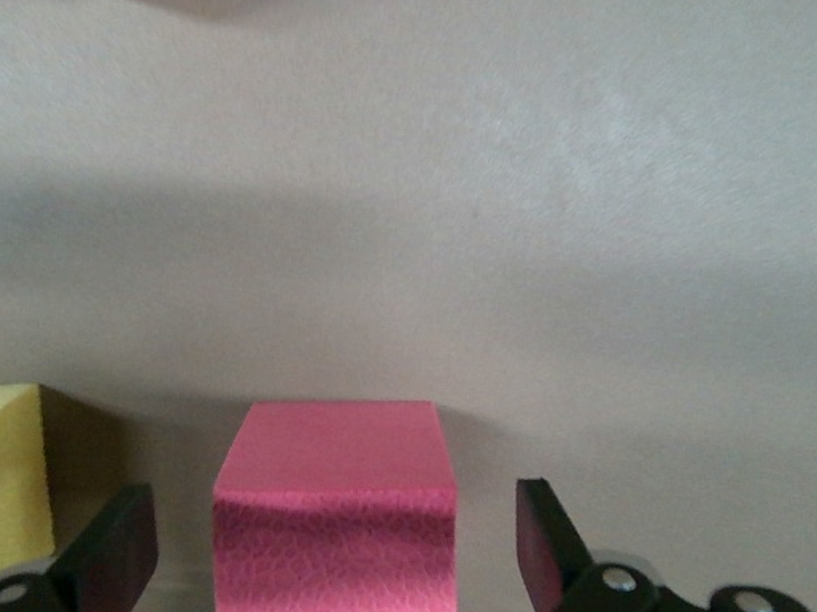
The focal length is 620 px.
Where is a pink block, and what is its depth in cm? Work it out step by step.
Location: (336, 495)
Endpoints: (213, 523), (453, 523)
Apparent size = 453 - 213 = 240 px
True size ≈ 5.7 cm
Depth = focal length × true size / apparent size = 620 × 5.7 / 240 = 14.7 cm
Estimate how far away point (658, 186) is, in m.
0.199
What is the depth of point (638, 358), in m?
0.207
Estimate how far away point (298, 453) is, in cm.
16.5
